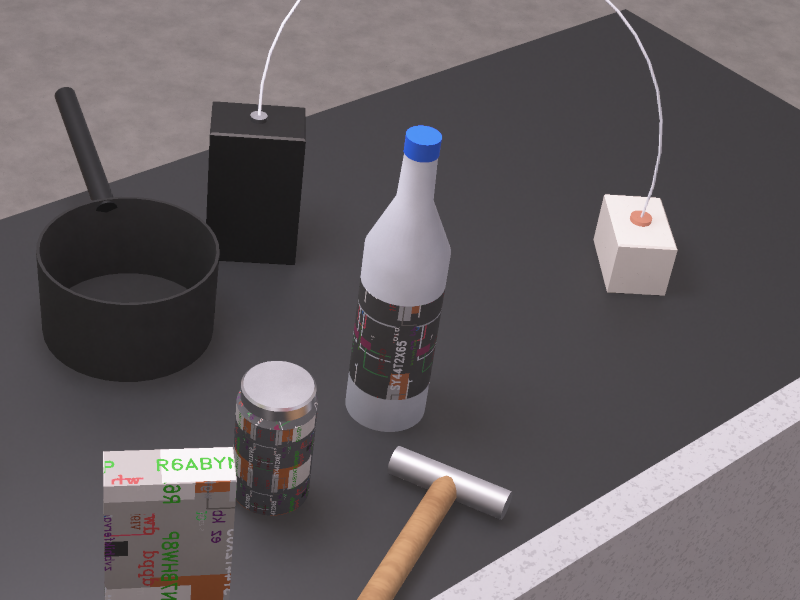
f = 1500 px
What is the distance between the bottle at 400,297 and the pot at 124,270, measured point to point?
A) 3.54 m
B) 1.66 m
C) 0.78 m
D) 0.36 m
D
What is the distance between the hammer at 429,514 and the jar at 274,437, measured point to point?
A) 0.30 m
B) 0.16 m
B
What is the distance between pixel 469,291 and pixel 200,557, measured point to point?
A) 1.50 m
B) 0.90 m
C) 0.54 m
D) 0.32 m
C
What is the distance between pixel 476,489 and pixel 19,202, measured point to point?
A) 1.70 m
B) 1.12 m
A
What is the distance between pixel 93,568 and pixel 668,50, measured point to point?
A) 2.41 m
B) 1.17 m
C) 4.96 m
B
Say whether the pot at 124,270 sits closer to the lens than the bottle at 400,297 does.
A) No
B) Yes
A
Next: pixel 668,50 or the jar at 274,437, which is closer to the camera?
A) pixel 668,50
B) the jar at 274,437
B
